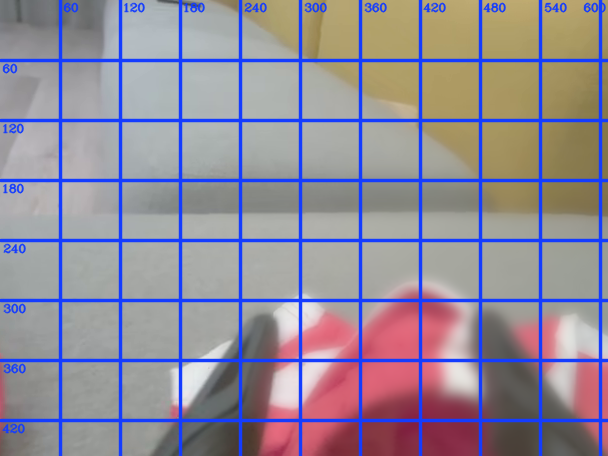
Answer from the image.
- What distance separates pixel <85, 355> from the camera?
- ~25.6 centimeters
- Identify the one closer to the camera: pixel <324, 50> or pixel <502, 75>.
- pixel <502, 75>
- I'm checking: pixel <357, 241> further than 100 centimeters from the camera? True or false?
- false
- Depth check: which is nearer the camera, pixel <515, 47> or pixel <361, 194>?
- pixel <361, 194>
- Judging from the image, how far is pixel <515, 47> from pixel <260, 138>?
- ~46.2 centimeters
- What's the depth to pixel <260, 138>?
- ~71.4 centimeters
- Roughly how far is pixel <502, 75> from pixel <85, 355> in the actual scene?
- ~80.8 centimeters
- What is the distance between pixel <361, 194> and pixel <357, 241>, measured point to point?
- ~29.3 centimeters
